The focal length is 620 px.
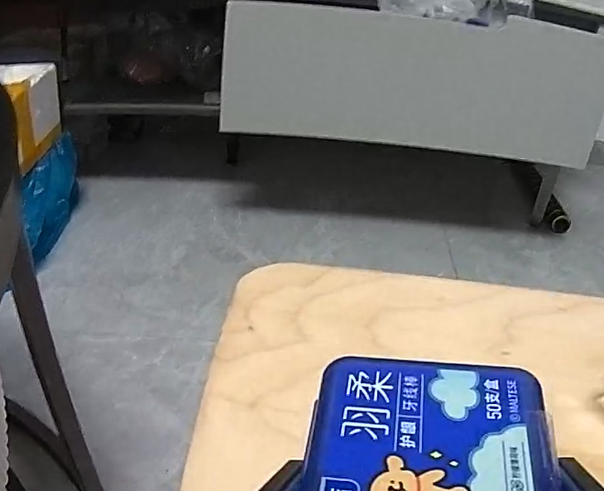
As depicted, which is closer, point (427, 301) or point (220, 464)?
point (220, 464)

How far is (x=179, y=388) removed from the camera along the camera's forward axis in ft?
2.448

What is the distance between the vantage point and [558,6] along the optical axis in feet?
2.952

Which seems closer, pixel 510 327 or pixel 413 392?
pixel 413 392

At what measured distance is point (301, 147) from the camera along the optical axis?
1.325 meters

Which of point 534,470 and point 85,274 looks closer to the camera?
point 534,470

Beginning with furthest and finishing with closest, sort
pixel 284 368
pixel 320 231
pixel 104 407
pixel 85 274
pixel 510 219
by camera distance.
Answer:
1. pixel 510 219
2. pixel 320 231
3. pixel 85 274
4. pixel 104 407
5. pixel 284 368

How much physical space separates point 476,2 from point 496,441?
87.9cm

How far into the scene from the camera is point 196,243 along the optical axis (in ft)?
3.339

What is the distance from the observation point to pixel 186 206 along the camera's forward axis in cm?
110.9

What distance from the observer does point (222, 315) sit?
871mm

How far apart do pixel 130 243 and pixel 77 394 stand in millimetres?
333

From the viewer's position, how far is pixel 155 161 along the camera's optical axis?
1.241m

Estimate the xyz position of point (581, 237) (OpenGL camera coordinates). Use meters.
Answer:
(0.545, 0.026, -1.130)

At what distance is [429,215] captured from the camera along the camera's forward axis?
1143 mm

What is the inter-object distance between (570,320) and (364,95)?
2.230 feet

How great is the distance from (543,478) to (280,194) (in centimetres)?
105.5

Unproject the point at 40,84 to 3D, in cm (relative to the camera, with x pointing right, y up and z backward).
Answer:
(-42.9, 26.5, -91.6)

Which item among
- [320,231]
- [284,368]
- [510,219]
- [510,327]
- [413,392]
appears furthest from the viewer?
[510,219]

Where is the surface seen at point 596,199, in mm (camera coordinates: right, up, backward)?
(652, 116, -1273)

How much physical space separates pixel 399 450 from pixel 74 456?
46.4 cm

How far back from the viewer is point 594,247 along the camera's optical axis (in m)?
1.103

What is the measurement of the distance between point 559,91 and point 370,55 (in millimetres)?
300
